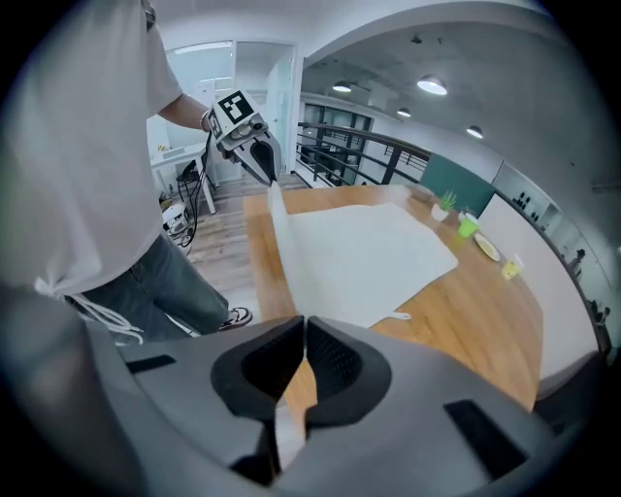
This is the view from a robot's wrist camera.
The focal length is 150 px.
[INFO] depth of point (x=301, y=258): 286 millimeters
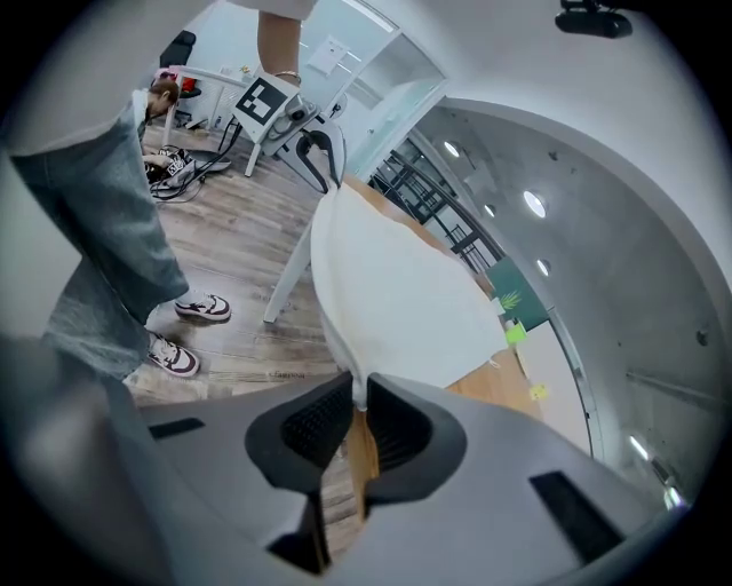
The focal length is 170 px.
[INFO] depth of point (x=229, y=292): 737 millimeters
